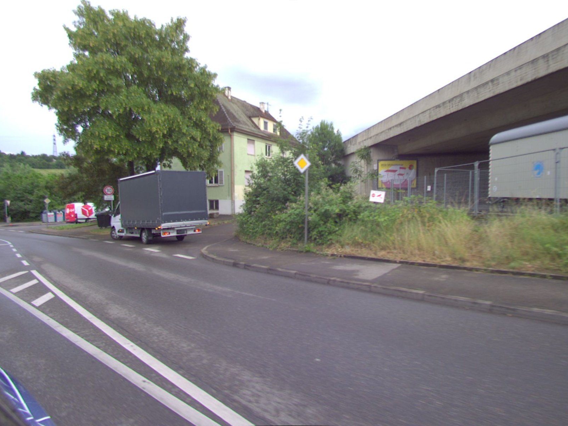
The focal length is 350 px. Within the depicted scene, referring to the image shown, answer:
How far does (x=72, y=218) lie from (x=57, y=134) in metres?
24.7

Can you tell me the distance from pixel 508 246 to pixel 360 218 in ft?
14.1

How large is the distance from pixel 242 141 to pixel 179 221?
1745cm

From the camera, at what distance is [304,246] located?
10.8 m

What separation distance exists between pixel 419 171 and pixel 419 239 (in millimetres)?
27709

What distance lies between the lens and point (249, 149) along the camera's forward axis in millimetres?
33172

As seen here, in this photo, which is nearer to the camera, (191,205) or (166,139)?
(191,205)

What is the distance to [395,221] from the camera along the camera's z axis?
923 centimetres

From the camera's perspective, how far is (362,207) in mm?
10781

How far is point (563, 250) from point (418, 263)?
2.59 meters

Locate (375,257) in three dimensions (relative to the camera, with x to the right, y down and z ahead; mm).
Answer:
(2235, 1064, 8577)

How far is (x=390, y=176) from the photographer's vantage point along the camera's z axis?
1352 inches

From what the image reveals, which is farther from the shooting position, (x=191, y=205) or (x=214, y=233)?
(x=214, y=233)

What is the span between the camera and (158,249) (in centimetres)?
1493

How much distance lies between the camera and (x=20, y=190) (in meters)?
59.4

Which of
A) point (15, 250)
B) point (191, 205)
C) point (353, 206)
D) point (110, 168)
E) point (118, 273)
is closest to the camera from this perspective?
point (118, 273)

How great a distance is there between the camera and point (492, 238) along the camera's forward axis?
24.6ft

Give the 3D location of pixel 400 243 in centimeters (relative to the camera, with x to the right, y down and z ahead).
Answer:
(285, 72, 853)

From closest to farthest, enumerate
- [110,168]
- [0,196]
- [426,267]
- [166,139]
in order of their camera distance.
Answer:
[426,267] < [166,139] < [110,168] < [0,196]

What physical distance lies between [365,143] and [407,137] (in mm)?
6414

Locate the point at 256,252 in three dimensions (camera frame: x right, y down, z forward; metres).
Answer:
(-0.88, 1.24, 11.62)

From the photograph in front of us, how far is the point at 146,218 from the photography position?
54.2 ft

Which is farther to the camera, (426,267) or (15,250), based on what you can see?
(15,250)
